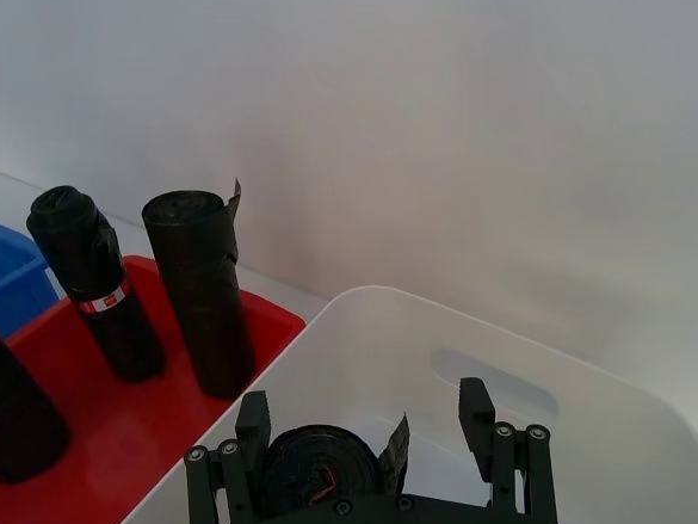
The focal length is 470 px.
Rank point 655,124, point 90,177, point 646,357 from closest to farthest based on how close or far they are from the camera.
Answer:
point 655,124 < point 646,357 < point 90,177

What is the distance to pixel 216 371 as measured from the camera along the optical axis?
340 millimetres

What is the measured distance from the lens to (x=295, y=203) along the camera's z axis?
15.54 inches

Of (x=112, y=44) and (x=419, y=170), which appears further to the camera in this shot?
(x=112, y=44)

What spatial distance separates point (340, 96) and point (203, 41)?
0.116 m

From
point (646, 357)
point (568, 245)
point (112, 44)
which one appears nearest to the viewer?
point (568, 245)

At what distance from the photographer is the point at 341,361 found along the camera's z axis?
312 millimetres

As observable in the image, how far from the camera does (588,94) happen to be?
23.8 centimetres

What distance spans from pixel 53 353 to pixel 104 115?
0.769 ft

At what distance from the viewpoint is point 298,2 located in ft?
0.936

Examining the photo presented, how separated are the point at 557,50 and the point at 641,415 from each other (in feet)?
0.620

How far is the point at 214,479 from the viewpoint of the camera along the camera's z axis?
5.55 inches

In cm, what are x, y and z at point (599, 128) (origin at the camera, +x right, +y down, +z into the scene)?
(13.3, -7.1, 24.5)

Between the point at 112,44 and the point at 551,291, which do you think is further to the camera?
the point at 112,44

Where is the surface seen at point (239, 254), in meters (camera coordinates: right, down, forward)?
(-0.111, -0.007, 0.477)

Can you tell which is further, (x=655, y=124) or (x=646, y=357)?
(x=646, y=357)

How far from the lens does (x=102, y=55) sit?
39.9 cm

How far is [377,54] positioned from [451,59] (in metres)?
0.046

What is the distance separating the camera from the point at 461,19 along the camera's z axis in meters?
0.246

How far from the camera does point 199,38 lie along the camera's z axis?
339 mm

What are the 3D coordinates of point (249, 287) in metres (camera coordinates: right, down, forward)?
(-0.098, 0.025, 0.469)

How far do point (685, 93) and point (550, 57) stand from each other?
6.4 centimetres

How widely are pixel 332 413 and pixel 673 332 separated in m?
0.229
